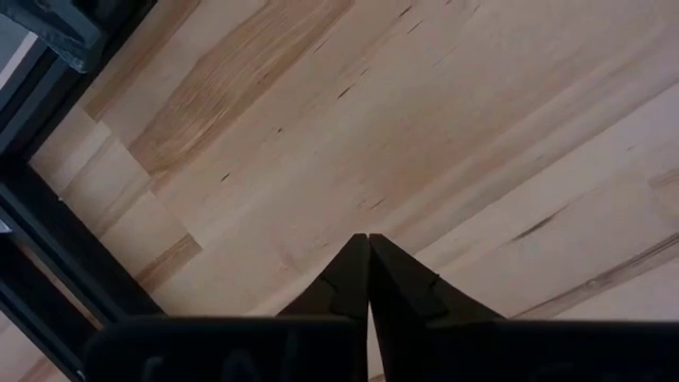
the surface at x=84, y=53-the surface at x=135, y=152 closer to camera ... the surface at x=84, y=53
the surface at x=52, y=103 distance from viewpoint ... 17.9 centimeters
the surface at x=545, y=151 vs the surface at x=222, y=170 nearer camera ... the surface at x=545, y=151
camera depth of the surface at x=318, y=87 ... 16.7 centimeters
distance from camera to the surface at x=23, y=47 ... 16.9 centimeters
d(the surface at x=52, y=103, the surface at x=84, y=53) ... 4.6 centimeters
